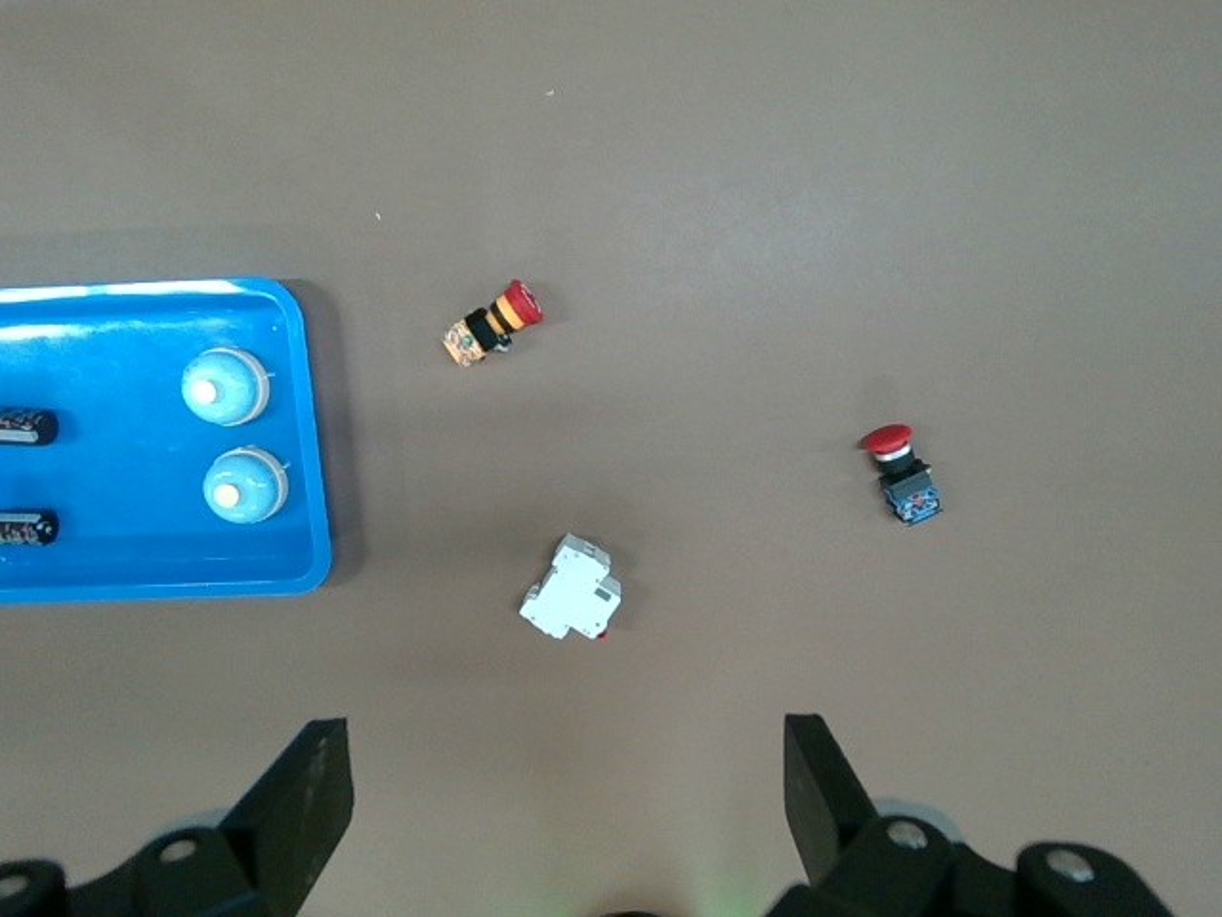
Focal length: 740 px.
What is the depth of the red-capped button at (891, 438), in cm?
56.2
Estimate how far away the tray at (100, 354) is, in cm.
61.0
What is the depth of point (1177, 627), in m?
0.65
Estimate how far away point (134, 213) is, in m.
0.59
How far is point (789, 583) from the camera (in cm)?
65.0
